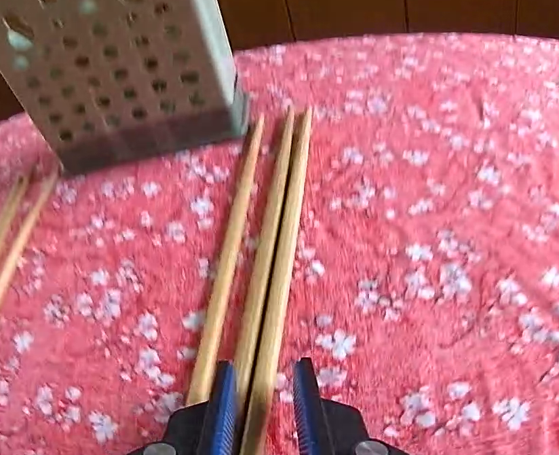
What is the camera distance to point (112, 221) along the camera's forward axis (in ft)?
0.724

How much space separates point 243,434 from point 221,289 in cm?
6.1

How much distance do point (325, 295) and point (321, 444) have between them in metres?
0.085

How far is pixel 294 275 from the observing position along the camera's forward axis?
0.171m

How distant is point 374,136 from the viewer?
0.227m

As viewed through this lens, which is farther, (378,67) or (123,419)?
(378,67)

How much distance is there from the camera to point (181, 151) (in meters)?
0.251

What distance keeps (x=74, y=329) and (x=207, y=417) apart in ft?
0.367

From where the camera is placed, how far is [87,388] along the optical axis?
0.491 feet

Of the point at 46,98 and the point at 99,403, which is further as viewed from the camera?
the point at 46,98

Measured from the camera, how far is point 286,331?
0.153 meters

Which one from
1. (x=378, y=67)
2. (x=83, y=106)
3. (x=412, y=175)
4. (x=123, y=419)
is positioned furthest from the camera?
(x=378, y=67)

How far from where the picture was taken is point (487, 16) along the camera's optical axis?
47.32 inches

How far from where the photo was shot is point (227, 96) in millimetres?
230

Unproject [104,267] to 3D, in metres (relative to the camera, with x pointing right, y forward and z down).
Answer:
(-0.087, 0.195, 0.019)

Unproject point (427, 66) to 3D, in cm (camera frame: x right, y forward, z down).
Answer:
(10.7, 27.7, -11.9)

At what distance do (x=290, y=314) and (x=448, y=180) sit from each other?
10.3cm

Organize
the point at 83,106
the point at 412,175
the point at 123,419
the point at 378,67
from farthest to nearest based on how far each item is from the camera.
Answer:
the point at 378,67 > the point at 83,106 > the point at 412,175 > the point at 123,419

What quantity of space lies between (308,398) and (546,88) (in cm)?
27.5

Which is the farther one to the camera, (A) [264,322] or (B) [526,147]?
(B) [526,147]

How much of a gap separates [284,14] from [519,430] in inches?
53.59

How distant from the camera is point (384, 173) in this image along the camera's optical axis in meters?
0.205

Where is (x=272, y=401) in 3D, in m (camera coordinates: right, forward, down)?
(-0.002, 0.135, 0.059)
